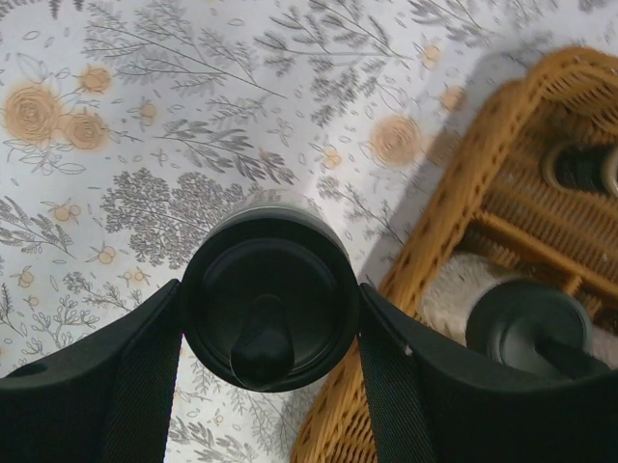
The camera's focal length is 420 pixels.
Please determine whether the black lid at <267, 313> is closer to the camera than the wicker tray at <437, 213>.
Yes

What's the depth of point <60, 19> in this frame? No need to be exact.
About 29 centimetres

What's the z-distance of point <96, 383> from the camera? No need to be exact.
About 7 centimetres

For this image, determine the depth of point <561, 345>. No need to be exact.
About 22 centimetres

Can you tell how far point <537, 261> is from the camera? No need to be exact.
About 32 centimetres

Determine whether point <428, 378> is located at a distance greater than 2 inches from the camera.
Yes

